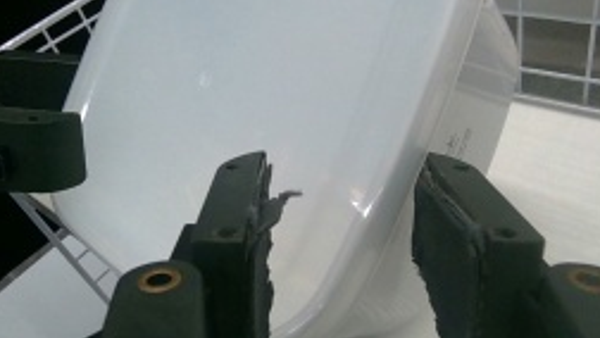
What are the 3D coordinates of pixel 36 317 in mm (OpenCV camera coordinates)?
(-240, 136, 471)

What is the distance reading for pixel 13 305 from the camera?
0.490m

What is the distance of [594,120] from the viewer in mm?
196

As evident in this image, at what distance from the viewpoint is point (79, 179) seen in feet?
0.509

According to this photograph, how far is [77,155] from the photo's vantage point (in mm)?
153

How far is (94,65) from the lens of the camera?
18.6 centimetres

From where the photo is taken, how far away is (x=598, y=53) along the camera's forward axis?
156.0 centimetres

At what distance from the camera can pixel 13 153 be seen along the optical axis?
14.4 centimetres

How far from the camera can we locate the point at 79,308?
467 mm

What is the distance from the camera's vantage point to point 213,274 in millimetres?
72

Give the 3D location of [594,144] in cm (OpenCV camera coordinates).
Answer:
(10.8, -0.9, 19.0)
